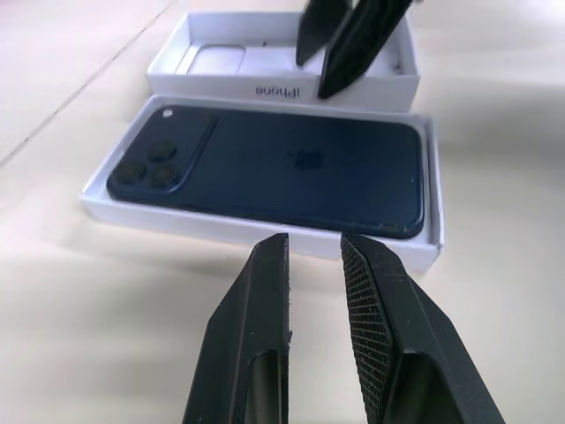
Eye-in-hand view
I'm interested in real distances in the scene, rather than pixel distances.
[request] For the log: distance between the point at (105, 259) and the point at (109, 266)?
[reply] 6 millimeters
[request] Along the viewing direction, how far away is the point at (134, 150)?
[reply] 190 millimeters
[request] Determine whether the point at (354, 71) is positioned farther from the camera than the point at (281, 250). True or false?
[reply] true
